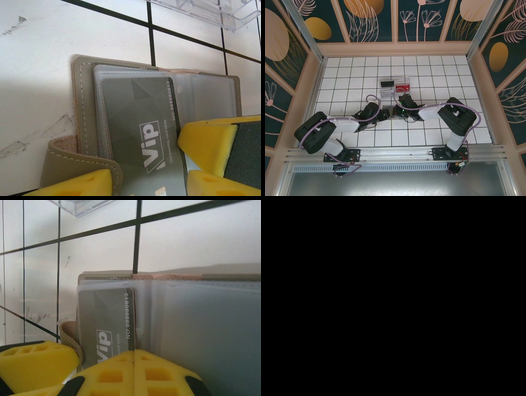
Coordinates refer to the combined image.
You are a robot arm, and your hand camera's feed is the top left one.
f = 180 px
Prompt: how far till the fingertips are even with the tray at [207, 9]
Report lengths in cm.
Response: around 14.0 cm

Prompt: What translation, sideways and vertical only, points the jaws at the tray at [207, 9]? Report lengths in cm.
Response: right: 5.9 cm, up: 8.4 cm

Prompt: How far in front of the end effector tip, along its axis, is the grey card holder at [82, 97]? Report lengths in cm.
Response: around 2.3 cm

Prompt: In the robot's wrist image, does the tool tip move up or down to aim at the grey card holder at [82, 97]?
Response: up

